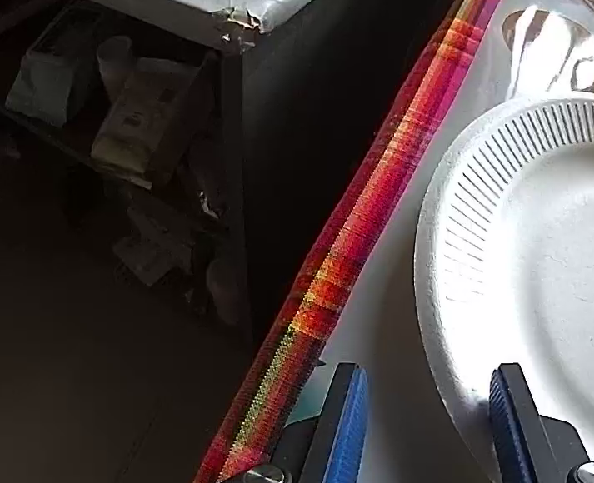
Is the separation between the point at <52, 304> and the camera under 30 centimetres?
no
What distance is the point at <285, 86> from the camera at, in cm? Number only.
33.6
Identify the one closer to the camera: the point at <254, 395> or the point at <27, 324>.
point at <254, 395>
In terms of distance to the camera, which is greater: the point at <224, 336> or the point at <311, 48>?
point at <224, 336>
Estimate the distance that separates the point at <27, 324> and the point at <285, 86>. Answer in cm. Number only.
65.9
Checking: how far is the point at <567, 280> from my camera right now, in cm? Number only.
14.9
